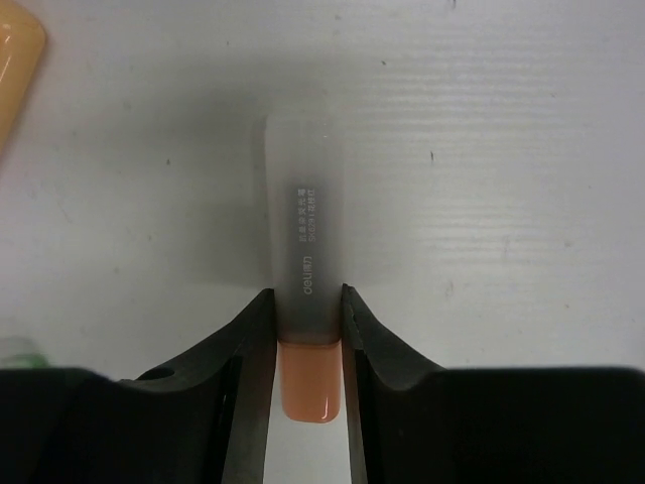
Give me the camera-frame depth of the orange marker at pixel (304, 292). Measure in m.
0.137 m.
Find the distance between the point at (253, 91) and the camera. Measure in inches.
4.9 in.
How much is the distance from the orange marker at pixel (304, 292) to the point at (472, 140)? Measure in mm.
76 mm.
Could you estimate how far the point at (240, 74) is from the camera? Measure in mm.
121 mm.
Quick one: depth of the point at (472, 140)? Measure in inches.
5.2 in.
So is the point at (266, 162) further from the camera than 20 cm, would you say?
No.
